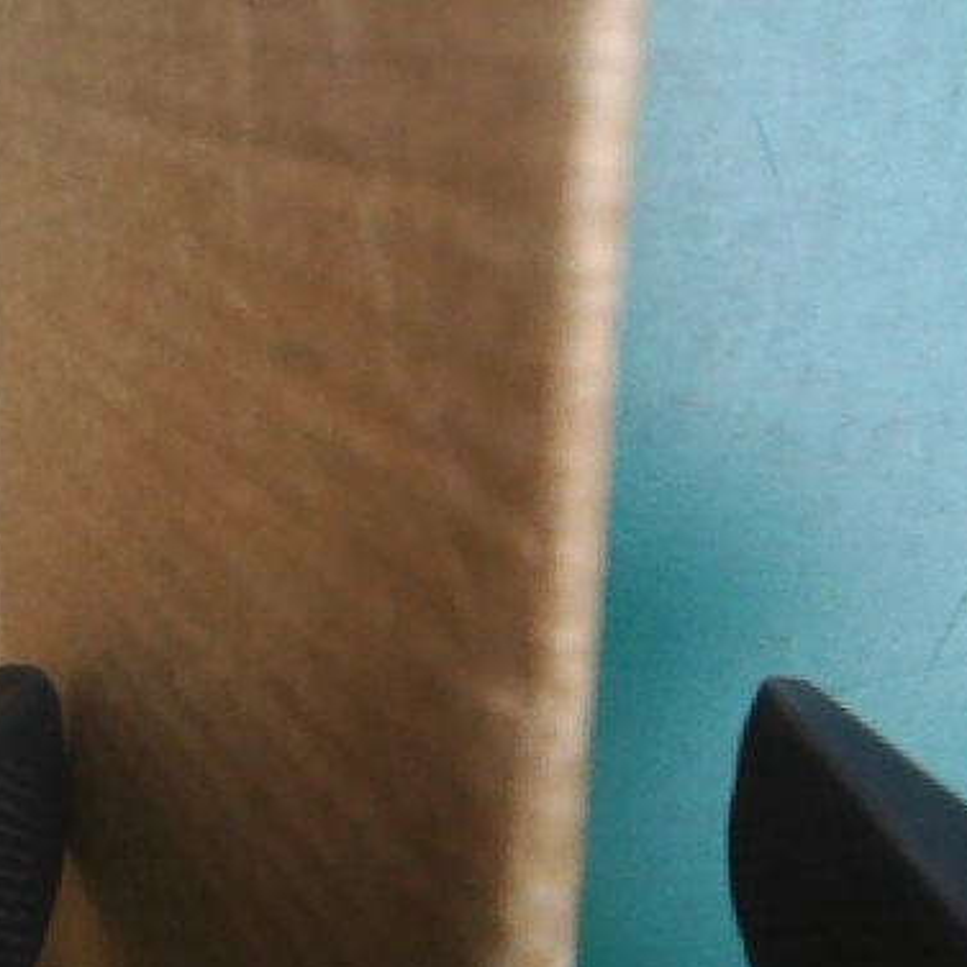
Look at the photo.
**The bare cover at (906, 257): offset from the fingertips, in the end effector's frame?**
2.6 in to the right; 1.4 in up; 2.4 in forward

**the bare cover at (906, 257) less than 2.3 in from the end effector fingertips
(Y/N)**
N

